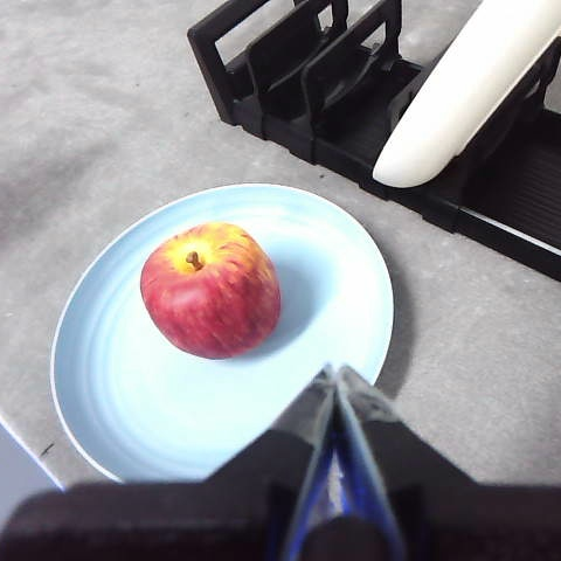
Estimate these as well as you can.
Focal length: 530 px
[request] What would you say the width of the apple is?
[reply] 6.9 centimetres
[request] Which is more close to camera, the blue plate or the apple?
[reply] The apple
